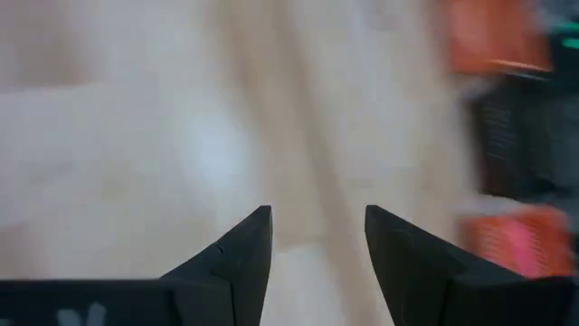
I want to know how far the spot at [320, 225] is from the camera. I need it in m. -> 0.26 meters.
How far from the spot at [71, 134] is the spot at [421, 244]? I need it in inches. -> 8 inches.
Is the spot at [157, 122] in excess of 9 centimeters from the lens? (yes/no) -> Yes.
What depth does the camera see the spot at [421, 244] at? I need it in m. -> 0.07 meters.
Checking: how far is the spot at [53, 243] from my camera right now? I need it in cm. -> 16 centimeters.
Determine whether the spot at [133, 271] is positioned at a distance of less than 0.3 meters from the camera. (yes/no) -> Yes.
